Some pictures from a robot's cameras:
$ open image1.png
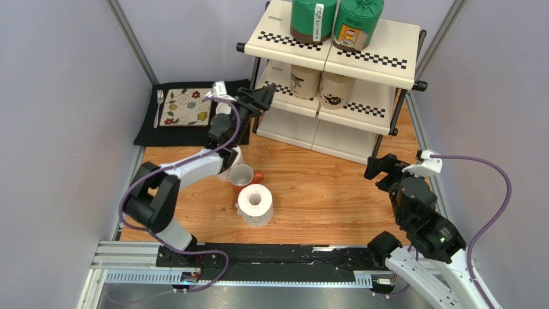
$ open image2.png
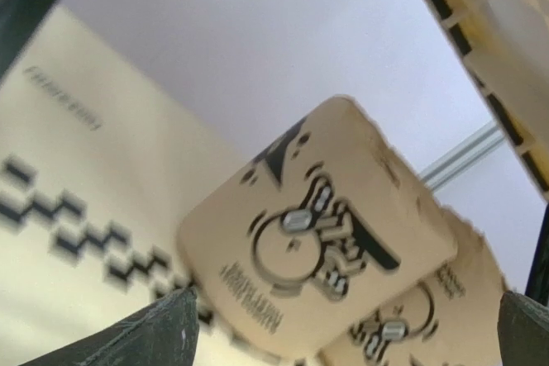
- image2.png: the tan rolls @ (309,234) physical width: 5in
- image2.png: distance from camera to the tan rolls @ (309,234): 10in
